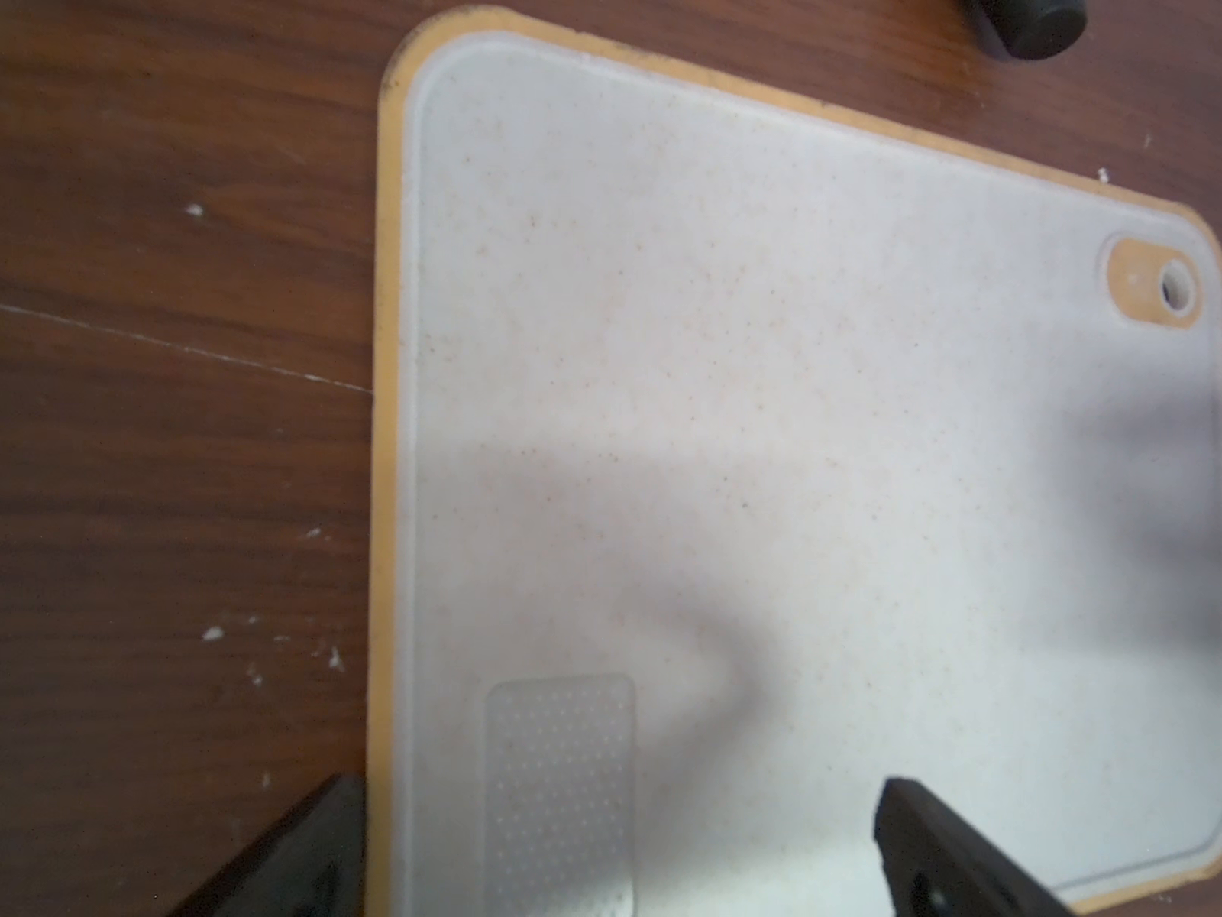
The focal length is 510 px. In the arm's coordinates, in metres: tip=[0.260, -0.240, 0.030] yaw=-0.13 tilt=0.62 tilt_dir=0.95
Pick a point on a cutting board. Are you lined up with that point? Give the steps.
Cutting board: pixel (802, 406)
Spot straight below the gripper: (604, 747)
Gap right in the image: about 0.049 m
Gap up in the image: about 0.069 m
Image right, in the arm's axes = (cos(yaw), sin(yaw)) = (cos(-0.13), sin(-0.13)) = (0.992, -0.130)
Image up, in the arm's axes = (-sin(yaw), cos(yaw)) = (0.130, 0.992)
Move = gap right * image right + gap up * image up = 0.049 * (0.992, -0.130) + 0.069 * (0.130, 0.992) = (0.058, 0.062) m
New position = tip + move = (0.260, -0.240) + (0.058, 0.062) = (0.318, -0.178) m
Distance to move = sqrt(0.058^2 + 0.062^2) = 0.085 m
Lined up (within 0.02 m)? 0.085 >= 0.02, so no
